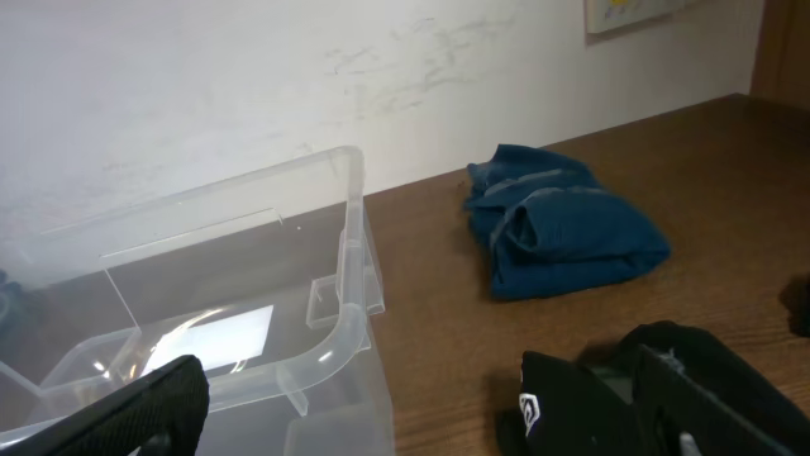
Prompt: How far must you still advance to be level with the container near 223,272?
Response: 31.9 cm

Prompt: Looking at the gripper, is the container near 223,272 off to its left or its right?
Response: left

